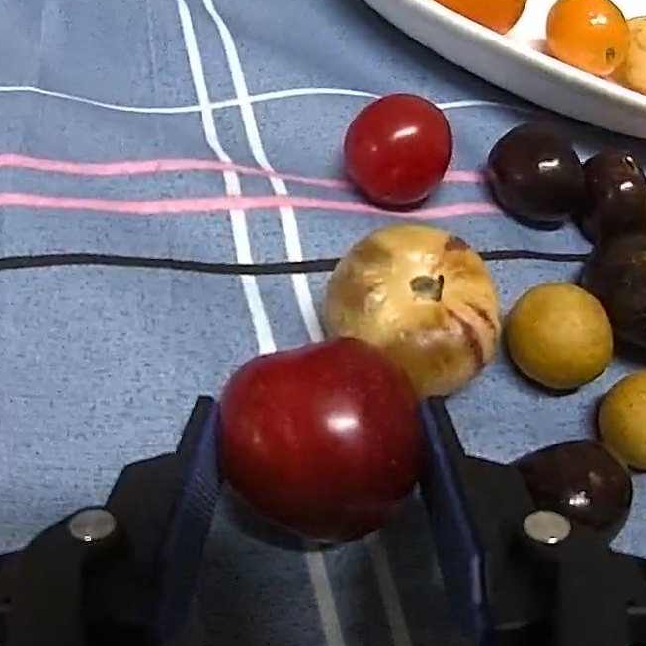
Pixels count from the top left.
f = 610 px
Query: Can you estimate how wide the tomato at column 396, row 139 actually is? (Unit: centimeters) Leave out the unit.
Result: 3.0
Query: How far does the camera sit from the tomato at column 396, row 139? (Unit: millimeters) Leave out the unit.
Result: 164
